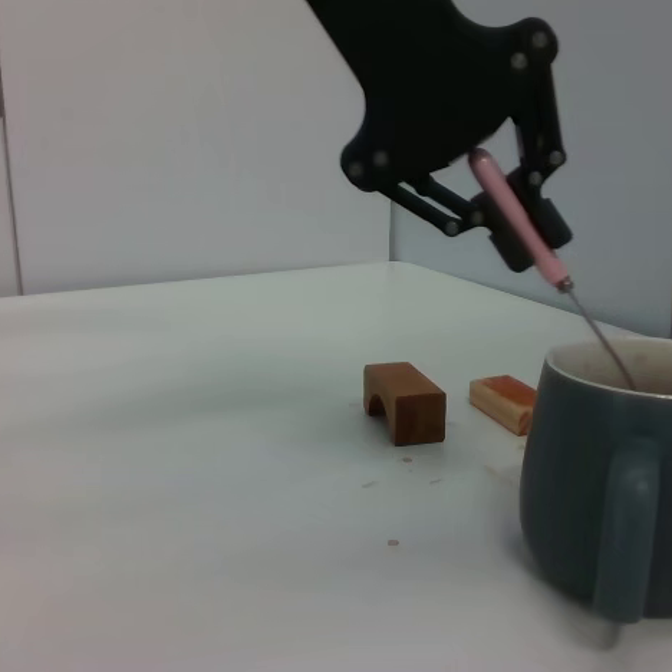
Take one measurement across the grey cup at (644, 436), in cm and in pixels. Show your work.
Real size ~ 11.3 cm
Edge pixels: (644, 339), (644, 615)
Apparent size = 615 - 339 = 276 px
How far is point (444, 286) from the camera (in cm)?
89.5
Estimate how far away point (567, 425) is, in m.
0.324
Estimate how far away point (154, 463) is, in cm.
46.0
